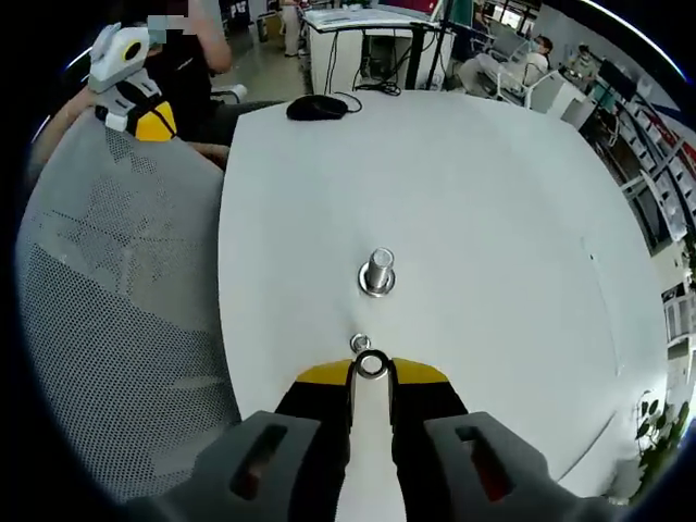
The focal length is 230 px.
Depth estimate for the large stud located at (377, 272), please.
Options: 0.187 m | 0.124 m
0.187 m
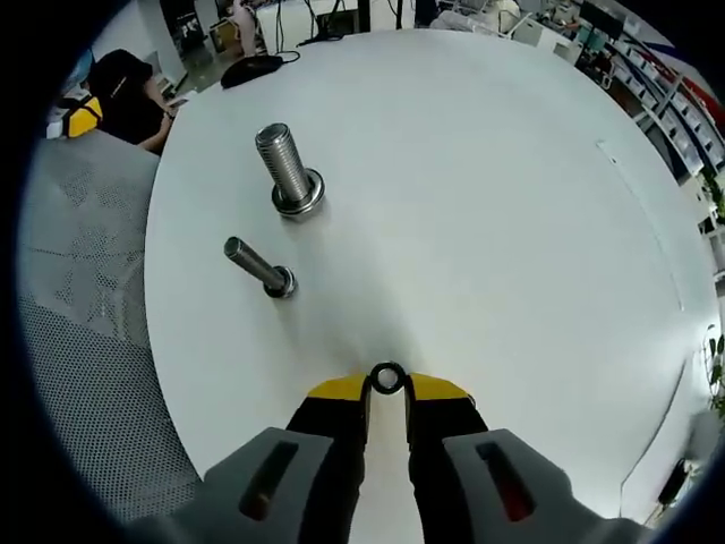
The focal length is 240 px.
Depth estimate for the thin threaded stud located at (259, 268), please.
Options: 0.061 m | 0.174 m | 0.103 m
0.103 m
